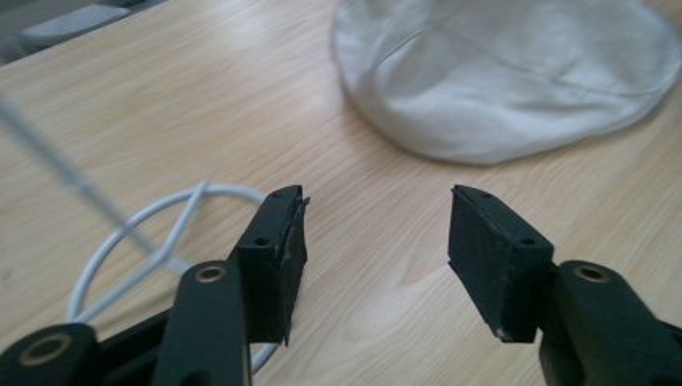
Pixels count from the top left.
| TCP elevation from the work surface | 9.2 cm |
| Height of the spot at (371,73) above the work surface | 4.5 cm |
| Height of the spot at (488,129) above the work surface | 1.9 cm |
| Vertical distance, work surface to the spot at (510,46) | 4.8 cm |
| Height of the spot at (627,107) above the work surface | 1.7 cm |
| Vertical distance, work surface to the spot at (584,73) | 3.4 cm |
